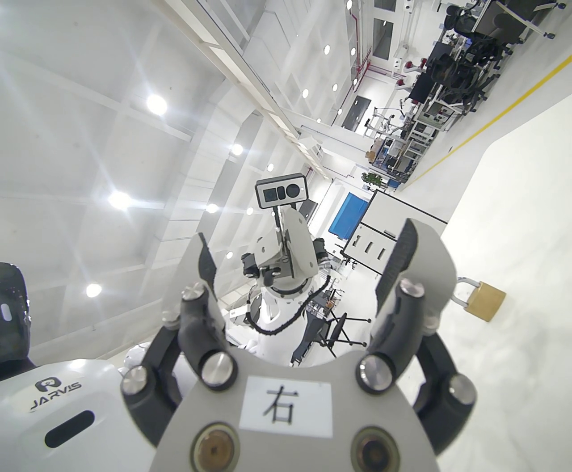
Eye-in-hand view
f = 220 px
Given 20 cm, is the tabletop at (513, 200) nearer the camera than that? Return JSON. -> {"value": false}
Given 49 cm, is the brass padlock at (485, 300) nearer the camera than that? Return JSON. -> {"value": true}
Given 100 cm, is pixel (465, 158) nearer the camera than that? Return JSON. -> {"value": false}
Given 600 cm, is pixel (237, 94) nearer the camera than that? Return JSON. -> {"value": true}
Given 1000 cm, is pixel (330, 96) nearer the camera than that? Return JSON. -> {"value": true}
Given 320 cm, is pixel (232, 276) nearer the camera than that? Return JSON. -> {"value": false}
